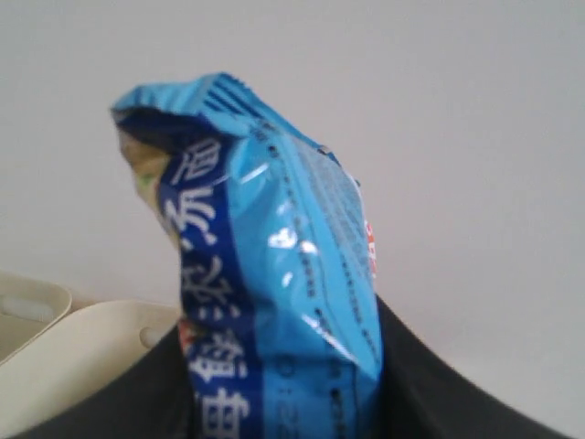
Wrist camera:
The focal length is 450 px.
- distance from camera to the spot at pixel (x=47, y=199): 448 millimeters.
- line length the spot at pixel (x=520, y=406) to the spot at pixel (x=46, y=315): 468 millimeters.
- depth to the spot at pixel (x=123, y=174): 413 millimeters.
- the spot at pixel (x=141, y=413) camera range: 64 millimeters.
- the spot at pixel (x=383, y=208) depth: 353 millimeters.
- the spot at pixel (x=520, y=406) distance from viewpoint: 371 millimeters.
